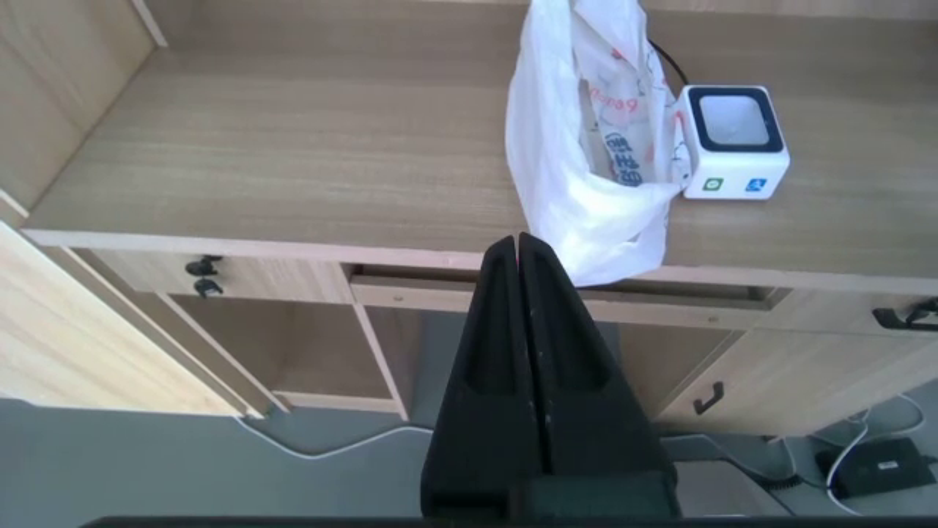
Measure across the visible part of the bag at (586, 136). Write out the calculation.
True span ≈ 18.7 cm
Edge pixels: (508, 157), (674, 114)
Apparent span = √((674 - 508)² + (157 - 114)²) = 171 px
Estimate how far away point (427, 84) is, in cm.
63.2
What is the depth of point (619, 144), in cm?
54.9
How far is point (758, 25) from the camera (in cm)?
72.2
